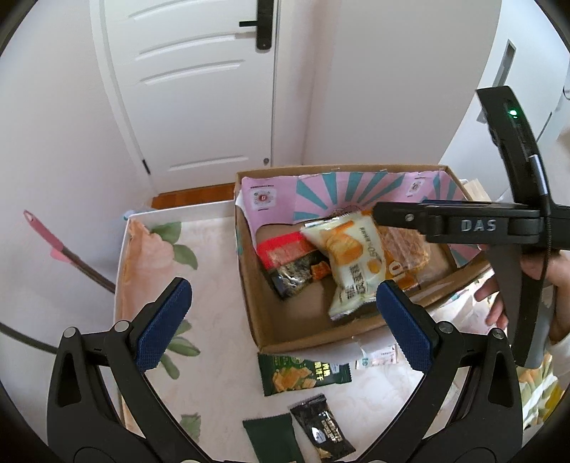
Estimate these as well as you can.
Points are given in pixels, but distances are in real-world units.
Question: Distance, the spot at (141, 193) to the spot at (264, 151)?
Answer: They're about 803 mm apart.

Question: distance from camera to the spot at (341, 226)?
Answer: Depth: 264 mm.

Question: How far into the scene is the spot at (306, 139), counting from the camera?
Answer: Roughly 1206 mm.

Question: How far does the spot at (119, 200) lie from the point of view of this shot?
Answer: Maybe 874 mm.

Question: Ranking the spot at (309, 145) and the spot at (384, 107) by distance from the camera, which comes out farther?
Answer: The farther one is the spot at (309, 145).

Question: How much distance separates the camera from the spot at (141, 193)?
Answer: I'd say 1141 mm.

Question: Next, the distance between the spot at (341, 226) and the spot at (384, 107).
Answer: It's about 431 mm.

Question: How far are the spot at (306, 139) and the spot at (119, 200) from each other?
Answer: Close to 1076 mm.

